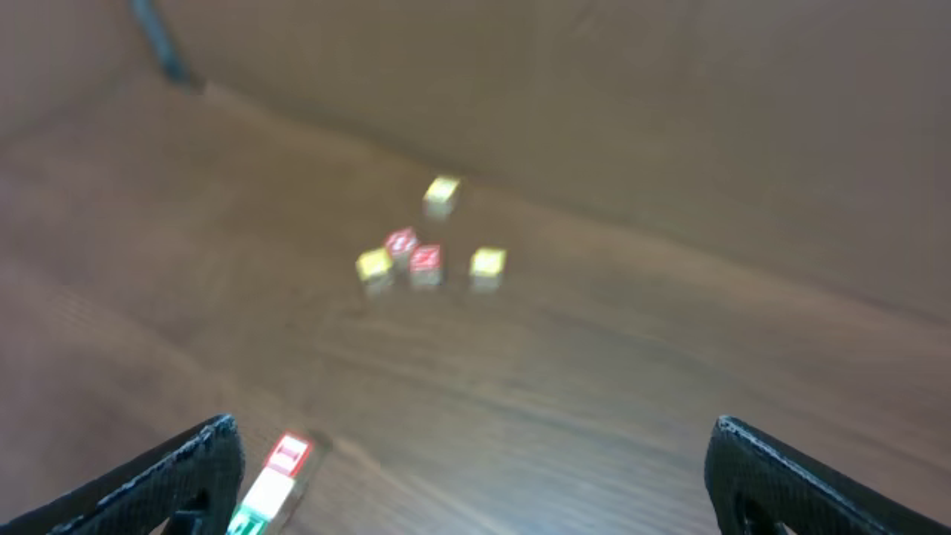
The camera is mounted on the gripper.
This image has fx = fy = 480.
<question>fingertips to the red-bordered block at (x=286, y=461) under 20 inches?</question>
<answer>yes</answer>
